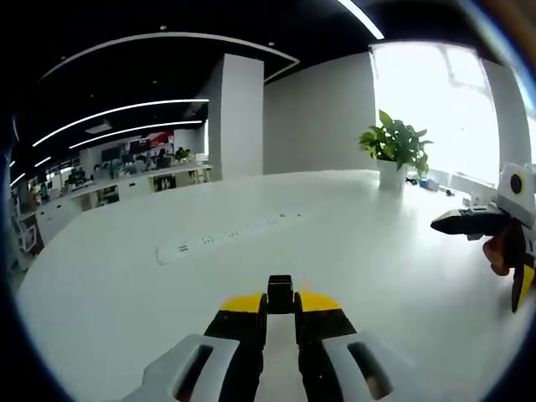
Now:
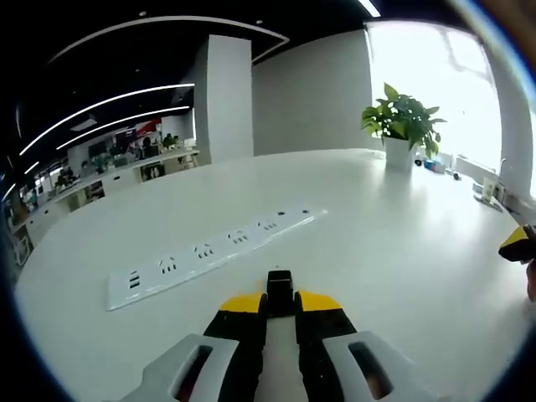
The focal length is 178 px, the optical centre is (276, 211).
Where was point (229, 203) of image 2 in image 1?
[246, 210]
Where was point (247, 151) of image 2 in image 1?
[257, 168]
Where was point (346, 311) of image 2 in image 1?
[315, 266]
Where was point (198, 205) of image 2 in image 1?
[222, 210]
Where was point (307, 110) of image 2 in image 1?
[315, 131]
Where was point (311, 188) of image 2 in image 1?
[307, 202]
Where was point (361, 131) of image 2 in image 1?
[361, 152]
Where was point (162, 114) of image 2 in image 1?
[175, 126]
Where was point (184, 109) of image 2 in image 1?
[197, 123]
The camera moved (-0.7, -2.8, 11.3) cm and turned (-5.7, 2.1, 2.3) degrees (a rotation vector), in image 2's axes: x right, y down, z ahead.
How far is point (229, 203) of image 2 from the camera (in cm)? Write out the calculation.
Match in image 1: (246, 210)
Lens distortion: small
With the camera's turn undone = (246, 210) rotated by (5.7, -2.1, -2.3) degrees = (239, 194)
Shift in x = 239 − 229 = 10 px
Pixels from centre = 239 − 276 = -37 px
Depth = (focal length × move right − pixels from centre × move ahead) ÷ shift = (178 × (-0.7) − (-37) × 11.3) ÷ 10 = (-124.6 − (-418.1)) ÷ 10 = 293.5 ÷ 10 = 29.4 cm
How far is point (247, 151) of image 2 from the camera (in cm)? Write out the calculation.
Match in image 1: (257, 168)
Lens distortion: small
With the camera's turn undone = (257, 168) rotated by (5.7, -2.1, -2.3) degrees = (248, 149)
Shift in y = 149 − 151 = -2 px, too small to triangulate
Depth ≈ 243.5 cm
